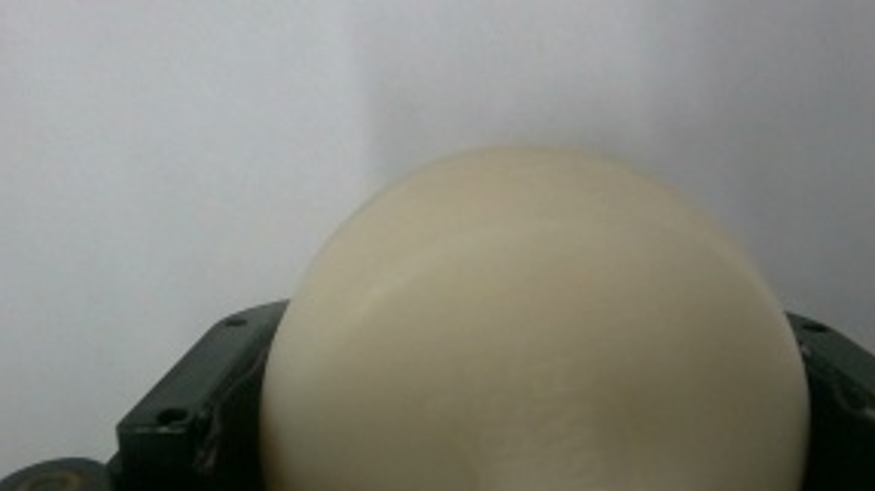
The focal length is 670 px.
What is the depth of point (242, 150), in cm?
13.5
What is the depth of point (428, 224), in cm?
6.7
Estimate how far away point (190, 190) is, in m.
0.14
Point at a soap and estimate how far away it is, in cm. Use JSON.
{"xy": [535, 407], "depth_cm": 6.7}
